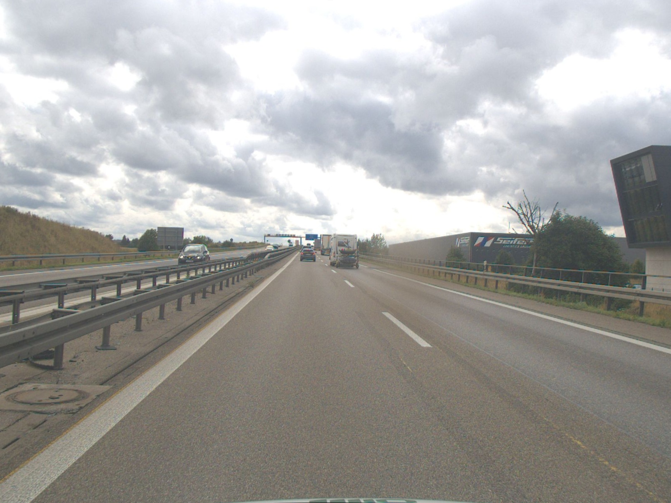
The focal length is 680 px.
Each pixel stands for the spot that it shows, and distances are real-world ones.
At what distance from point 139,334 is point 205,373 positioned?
402 cm

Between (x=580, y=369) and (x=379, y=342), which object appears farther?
(x=379, y=342)

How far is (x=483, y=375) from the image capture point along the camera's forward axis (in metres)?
8.53

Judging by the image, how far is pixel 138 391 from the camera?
723cm

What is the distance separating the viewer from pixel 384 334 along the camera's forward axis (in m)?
12.3

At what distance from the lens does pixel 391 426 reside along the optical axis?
5865 mm

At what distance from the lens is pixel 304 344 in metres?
10.9

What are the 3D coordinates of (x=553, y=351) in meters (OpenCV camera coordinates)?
(3.38, 1.48, 10.54)

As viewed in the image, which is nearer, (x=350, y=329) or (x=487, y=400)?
(x=487, y=400)

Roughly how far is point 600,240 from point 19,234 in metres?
52.6

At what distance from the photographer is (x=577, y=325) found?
48.1 feet

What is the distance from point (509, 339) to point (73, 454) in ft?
28.2

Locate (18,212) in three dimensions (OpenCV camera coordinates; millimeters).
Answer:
(-34084, -4017, 72282)

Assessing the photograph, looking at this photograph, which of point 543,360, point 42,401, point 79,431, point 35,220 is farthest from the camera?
point 35,220

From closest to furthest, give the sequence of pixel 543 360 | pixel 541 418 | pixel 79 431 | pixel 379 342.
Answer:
1. pixel 79 431
2. pixel 541 418
3. pixel 543 360
4. pixel 379 342

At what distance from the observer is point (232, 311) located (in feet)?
53.5

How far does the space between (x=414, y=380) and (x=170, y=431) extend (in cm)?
325

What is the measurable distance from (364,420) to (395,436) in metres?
0.60

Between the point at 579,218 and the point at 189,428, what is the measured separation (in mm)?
31664

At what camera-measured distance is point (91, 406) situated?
6.47 meters

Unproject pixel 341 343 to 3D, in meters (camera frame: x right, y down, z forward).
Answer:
(0.09, 1.44, 11.03)

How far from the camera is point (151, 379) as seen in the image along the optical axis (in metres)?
7.88
